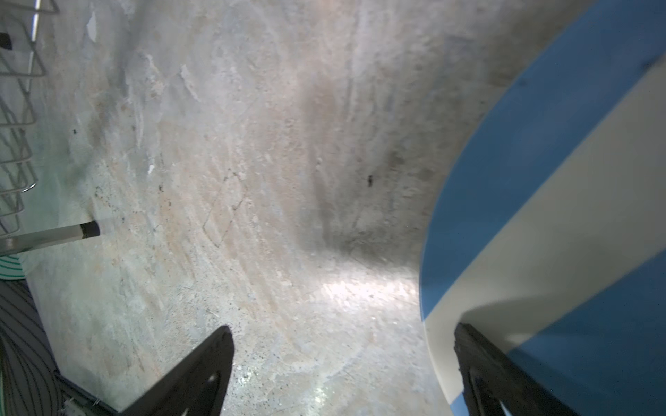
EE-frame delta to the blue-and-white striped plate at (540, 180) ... Right 6.1 cm, up 6.2 cm, forward 0.4 cm
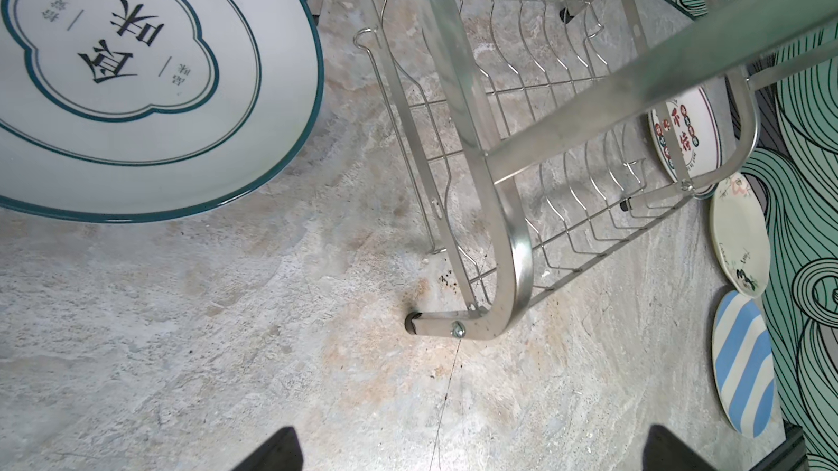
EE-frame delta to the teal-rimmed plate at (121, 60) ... Left 19.5 cm, up 8.1 cm, forward 16.1 cm
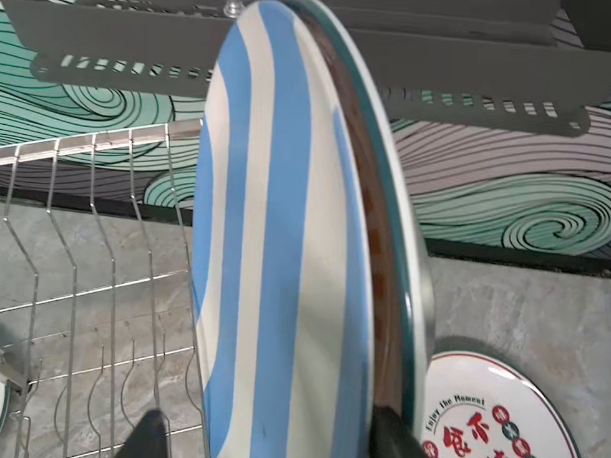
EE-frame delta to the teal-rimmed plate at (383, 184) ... Right 2.7 cm, up 4.7 cm, forward 2.2 cm
